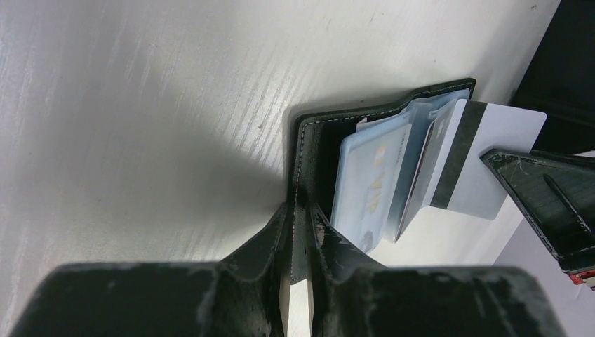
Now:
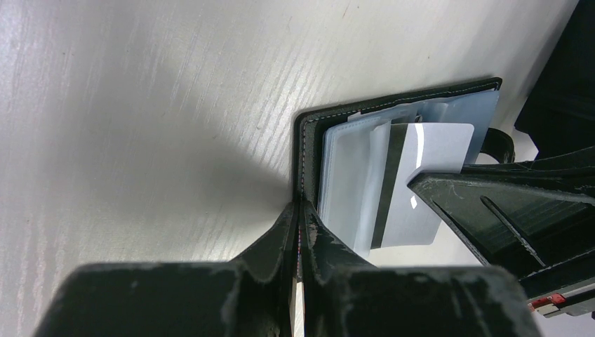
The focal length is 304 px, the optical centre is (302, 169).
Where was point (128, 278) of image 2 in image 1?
on the gripper
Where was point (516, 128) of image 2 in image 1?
hidden
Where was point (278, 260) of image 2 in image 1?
on the gripper
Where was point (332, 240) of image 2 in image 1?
on the gripper
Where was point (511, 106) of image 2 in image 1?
hidden
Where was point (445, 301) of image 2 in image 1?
on the gripper
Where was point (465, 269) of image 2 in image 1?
on the gripper
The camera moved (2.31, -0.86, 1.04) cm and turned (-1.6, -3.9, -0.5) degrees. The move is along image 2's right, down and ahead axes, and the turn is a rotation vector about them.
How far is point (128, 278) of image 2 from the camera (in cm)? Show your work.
Match in image 1: it moves with the camera, so can't triangulate
Depth ≈ 3.2 cm
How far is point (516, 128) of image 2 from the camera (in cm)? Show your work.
Match in image 1: hidden, so can't triangulate
Depth ≈ 26.1 cm
